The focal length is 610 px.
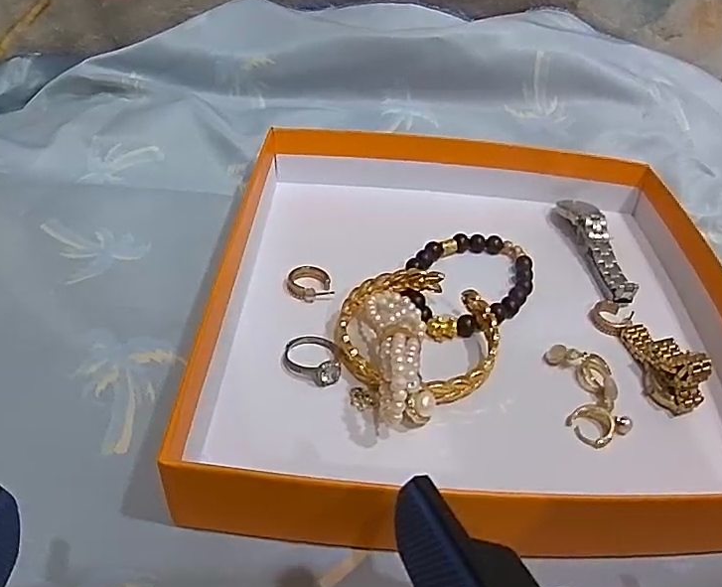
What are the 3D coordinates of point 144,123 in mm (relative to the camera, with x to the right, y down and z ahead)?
(-122, -101, 331)

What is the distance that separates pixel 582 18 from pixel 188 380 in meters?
0.396

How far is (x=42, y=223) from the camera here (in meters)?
0.257

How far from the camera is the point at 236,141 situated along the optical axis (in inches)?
12.82

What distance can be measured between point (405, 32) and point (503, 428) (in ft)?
0.810

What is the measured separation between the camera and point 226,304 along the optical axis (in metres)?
0.209

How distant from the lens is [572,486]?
0.181m

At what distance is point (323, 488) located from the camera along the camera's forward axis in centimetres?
14.0

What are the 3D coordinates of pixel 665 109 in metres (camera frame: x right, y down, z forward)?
(0.193, -0.110, 0.331)

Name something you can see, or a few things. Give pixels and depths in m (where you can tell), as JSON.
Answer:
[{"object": "silver watch", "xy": [596, 249], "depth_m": 0.271}, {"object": "shallow orange box", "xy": [492, 510], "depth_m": 0.143}, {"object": "gold bangle", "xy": [462, 378]}, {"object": "dark bead bracelet", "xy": [511, 284]}, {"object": "gold watch", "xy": [665, 368], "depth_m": 0.210}, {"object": "small gold hoop", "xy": [308, 281]}]

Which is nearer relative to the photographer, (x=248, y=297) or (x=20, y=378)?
(x=20, y=378)

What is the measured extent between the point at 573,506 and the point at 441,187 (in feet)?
0.662

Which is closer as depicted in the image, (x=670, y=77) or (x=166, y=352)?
(x=166, y=352)

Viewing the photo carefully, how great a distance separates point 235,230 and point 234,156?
0.110 m

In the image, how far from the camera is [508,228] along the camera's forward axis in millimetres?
294

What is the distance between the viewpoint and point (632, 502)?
14.1 cm

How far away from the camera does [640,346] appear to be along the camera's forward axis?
228 mm

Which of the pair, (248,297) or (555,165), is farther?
(555,165)
